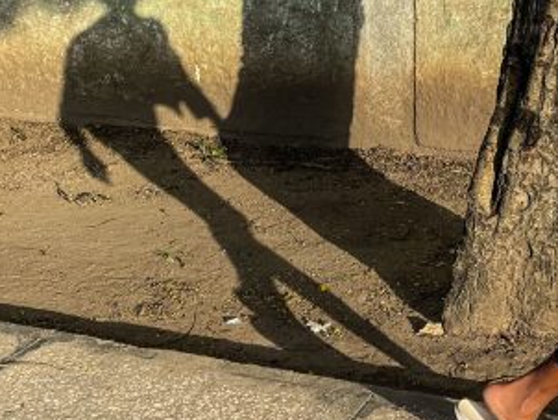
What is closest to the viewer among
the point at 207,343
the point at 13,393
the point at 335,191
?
the point at 13,393

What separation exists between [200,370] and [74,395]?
335mm

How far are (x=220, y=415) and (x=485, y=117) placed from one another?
2.49 m

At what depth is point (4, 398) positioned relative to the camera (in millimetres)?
3686

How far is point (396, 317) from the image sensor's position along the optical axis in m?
4.44

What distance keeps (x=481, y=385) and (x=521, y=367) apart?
0.16m

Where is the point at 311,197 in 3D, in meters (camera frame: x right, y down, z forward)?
(0.13, -0.05, 5.58)

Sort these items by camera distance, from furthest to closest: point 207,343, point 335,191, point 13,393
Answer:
point 335,191 → point 207,343 → point 13,393

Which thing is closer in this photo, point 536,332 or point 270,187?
point 536,332

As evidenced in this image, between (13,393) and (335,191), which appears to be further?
(335,191)

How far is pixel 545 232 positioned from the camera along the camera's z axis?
4090 mm

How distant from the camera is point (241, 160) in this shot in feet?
19.9

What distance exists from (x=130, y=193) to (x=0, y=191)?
0.57m

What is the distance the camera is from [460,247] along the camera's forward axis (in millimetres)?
4229

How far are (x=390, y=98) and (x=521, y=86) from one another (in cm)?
184

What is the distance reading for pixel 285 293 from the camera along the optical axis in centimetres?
471

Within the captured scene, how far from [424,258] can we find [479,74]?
1.04 meters

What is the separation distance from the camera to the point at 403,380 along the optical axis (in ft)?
13.3

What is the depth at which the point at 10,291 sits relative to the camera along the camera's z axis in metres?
4.88

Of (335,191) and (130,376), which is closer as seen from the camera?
(130,376)

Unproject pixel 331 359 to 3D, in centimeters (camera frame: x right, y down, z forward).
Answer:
(16, 45, 421)

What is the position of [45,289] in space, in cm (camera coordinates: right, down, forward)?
(-80, 27, 486)

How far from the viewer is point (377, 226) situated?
17.2 ft
